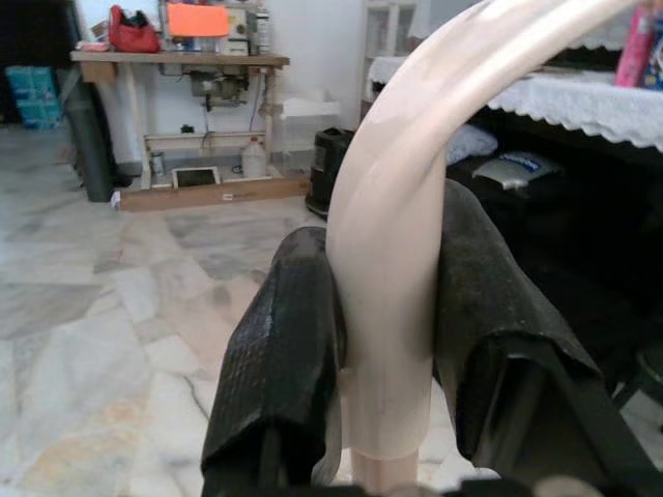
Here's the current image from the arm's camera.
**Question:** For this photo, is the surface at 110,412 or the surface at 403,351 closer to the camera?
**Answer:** surface at 403,351

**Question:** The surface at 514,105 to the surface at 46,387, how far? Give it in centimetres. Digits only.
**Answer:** 147.5

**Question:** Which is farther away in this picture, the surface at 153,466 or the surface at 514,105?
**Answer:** surface at 514,105

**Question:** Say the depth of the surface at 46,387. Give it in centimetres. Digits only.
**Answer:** 103.0

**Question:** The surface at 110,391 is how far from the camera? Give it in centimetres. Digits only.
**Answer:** 102.8

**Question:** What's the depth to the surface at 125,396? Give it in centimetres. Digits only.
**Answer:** 101.7

